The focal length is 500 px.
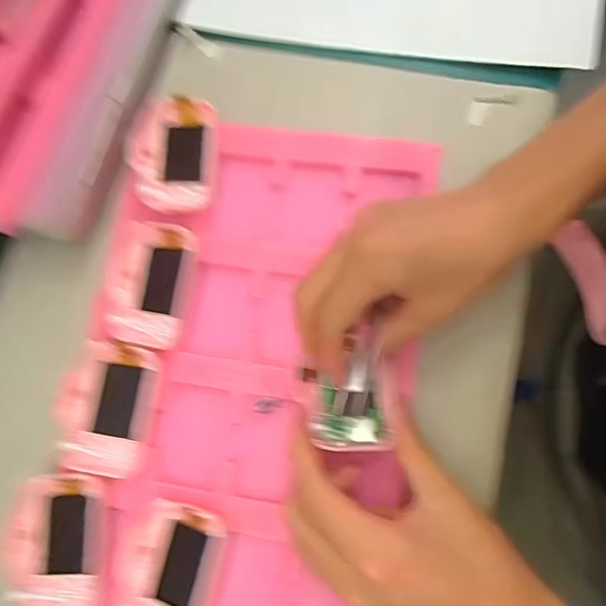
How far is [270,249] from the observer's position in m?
0.360

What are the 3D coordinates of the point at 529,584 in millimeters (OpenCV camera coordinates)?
(116, 144, 256)

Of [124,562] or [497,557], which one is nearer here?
[497,557]

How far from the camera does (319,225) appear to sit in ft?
1.184

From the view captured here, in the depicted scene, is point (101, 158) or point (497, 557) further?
point (101, 158)

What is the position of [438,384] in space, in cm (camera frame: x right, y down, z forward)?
(9.2, 5.5, 34.2)

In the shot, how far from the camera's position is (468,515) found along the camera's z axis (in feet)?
0.909

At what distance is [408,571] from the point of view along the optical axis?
24.1 cm

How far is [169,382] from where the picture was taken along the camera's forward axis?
1.122 feet

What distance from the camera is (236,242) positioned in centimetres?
36.2

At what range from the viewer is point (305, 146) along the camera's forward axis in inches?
14.50

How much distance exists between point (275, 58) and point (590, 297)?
1.090 ft

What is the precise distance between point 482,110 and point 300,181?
0.149 metres

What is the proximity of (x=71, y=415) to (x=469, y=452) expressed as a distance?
0.268 metres

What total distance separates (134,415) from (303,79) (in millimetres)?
289

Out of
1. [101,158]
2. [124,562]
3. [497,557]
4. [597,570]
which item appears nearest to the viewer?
[497,557]

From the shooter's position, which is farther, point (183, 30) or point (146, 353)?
point (183, 30)

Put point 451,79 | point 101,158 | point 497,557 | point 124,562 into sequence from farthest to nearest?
point 451,79 > point 101,158 > point 124,562 > point 497,557

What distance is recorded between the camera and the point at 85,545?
1.057 feet

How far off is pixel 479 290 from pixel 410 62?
0.695 feet

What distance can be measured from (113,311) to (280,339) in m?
0.119

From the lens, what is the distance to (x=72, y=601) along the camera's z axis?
0.308 metres

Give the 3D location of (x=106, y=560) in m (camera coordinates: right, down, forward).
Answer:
(-0.125, 0.164, 0.318)
